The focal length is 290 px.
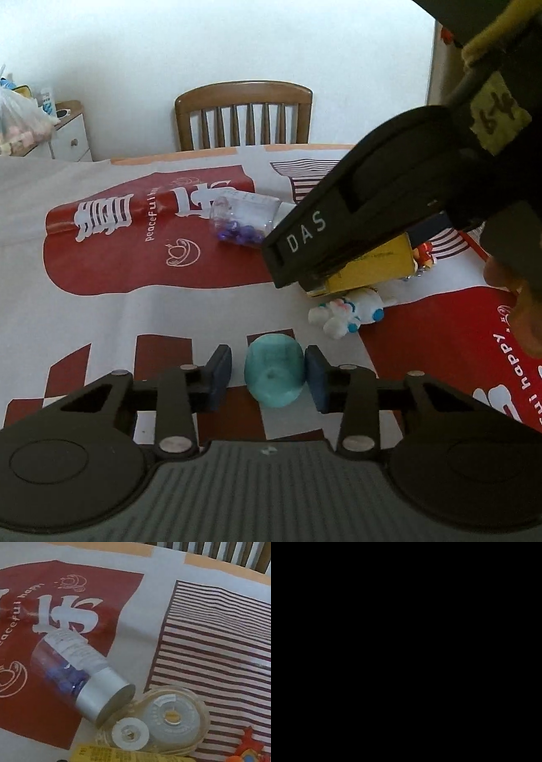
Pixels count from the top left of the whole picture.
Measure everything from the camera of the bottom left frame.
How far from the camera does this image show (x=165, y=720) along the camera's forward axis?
0.18 meters

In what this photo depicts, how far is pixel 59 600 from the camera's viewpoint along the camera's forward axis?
0.26 meters

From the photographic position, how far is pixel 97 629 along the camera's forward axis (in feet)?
0.81

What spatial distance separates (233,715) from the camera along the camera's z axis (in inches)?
7.82

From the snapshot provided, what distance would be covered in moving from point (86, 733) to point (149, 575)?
197 mm

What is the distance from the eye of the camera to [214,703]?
0.20m

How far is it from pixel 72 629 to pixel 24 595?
0.06 m

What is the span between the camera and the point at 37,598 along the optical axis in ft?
0.84

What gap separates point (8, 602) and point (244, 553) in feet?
2.91

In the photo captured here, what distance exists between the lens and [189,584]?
12.22 inches

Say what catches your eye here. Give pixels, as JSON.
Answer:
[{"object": "clear correction-tape dispenser", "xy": [165, 721]}]

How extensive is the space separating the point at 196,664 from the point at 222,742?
6.7 centimetres

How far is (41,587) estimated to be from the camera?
11.00 inches

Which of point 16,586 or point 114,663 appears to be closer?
point 114,663

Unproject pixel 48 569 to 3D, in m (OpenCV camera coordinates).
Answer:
(-0.101, -0.099, 0.318)

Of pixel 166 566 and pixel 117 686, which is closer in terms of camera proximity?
pixel 117 686

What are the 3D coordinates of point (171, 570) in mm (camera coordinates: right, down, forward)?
(42, -96, 330)

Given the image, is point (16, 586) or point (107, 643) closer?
point (107, 643)
